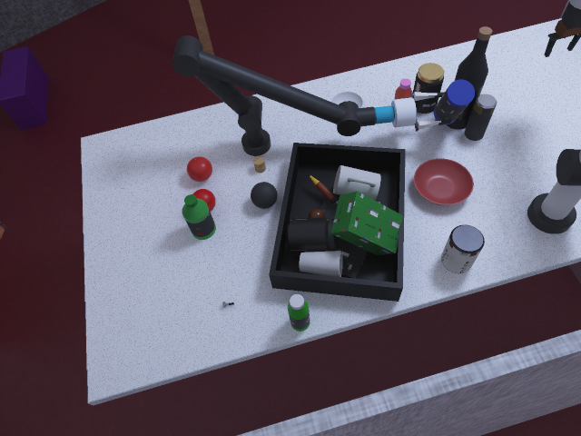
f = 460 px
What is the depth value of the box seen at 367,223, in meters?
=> 1.03 metres
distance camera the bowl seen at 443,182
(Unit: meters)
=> 1.23 metres
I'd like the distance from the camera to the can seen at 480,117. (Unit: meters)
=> 1.22 metres
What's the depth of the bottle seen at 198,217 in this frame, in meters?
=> 1.12 metres
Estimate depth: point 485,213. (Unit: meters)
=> 1.18 metres
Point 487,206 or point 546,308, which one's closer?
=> point 487,206
